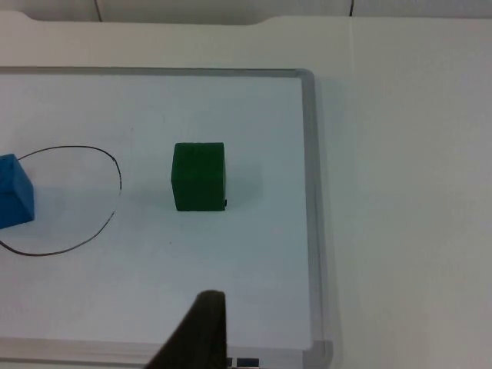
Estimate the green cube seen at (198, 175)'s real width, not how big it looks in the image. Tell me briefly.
Roughly 5.0 cm.
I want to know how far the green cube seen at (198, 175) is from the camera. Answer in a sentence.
The green cube seen at (198, 175) sits about 43.1 cm away.
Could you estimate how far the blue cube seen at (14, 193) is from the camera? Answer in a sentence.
The blue cube seen at (14, 193) sits about 43.0 cm away.
